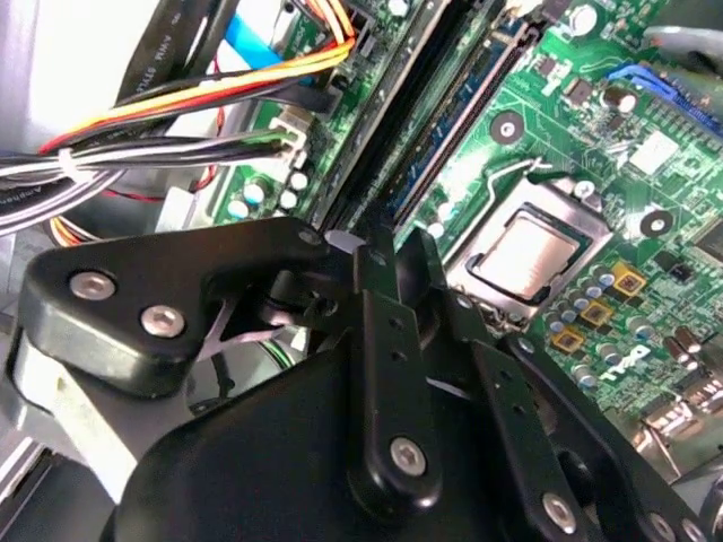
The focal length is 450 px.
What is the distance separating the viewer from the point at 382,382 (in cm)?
7.7

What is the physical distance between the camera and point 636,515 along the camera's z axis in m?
0.083

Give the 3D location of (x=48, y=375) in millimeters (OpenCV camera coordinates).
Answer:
(-51, 18, 73)

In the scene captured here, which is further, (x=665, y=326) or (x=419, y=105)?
(x=665, y=326)

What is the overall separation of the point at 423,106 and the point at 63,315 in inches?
5.00

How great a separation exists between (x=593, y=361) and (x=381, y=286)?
15.8cm

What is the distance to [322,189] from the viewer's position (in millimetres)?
166

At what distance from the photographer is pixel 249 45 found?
0.372 feet

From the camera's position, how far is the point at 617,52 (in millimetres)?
145

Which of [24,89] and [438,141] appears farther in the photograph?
[24,89]

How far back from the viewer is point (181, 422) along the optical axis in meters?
0.071

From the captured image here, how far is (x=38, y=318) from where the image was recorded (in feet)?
0.224

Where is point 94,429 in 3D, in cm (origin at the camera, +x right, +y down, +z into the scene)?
(-4.1, 2.5, 6.8)

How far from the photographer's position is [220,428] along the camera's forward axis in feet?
0.209

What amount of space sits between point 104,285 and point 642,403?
256 mm

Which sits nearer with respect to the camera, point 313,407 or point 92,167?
point 313,407

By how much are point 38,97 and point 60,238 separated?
0.212 feet

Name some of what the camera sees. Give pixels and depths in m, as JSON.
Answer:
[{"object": "CPU socket", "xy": [530, 254], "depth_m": 0.180}]
